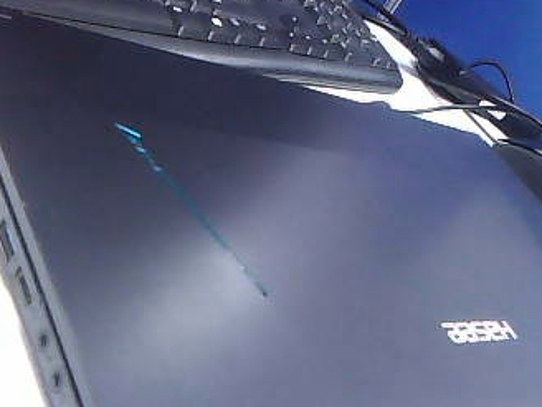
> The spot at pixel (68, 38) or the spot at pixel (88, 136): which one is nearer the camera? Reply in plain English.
It looks like the spot at pixel (88, 136) is nearer.
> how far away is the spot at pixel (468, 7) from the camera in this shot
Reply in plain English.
The spot at pixel (468, 7) sits about 0.899 meters away.
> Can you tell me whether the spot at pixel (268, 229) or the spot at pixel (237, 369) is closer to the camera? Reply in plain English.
That's the spot at pixel (237, 369).
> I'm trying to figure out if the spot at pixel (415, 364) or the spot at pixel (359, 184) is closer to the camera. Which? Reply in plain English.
The spot at pixel (415, 364) sits closer.
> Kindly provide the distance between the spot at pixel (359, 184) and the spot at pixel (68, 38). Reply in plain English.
Straight line: 0.146 meters.
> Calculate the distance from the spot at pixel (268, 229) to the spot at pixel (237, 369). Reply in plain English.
About 0.075 meters, straight-line.
